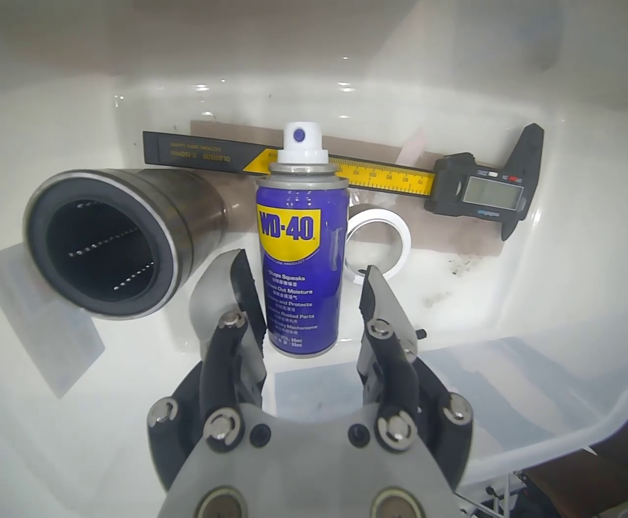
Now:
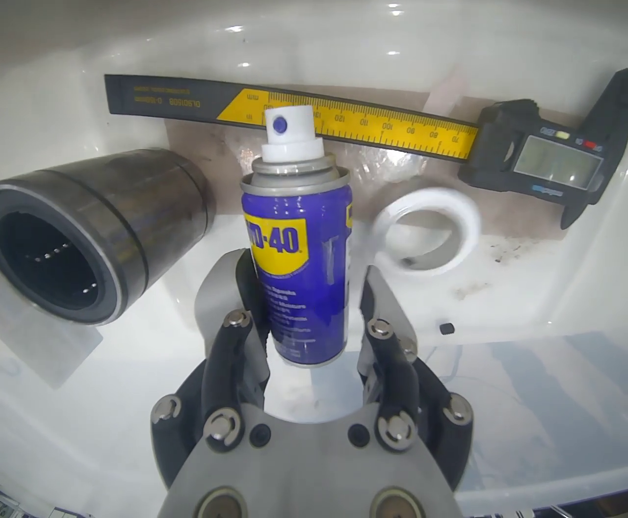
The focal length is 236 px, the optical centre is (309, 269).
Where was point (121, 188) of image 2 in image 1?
[177, 193]
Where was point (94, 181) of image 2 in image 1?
[158, 184]
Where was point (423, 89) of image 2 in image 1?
[397, 145]
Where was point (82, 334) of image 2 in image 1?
[89, 340]
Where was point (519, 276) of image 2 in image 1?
[471, 286]
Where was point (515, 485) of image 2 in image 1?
[501, 453]
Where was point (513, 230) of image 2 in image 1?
[463, 249]
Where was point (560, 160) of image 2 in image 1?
[493, 191]
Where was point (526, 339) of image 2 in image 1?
[482, 341]
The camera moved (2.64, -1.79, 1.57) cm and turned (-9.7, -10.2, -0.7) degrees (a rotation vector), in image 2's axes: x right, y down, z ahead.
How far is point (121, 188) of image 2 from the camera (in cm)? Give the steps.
In image 1: (177, 193)
Lens distortion: too large to triangulate
Depth ≈ 7.2 cm
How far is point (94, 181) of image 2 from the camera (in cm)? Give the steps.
In image 1: (158, 184)
Lens distortion: too large to triangulate
Depth ≈ 6.7 cm
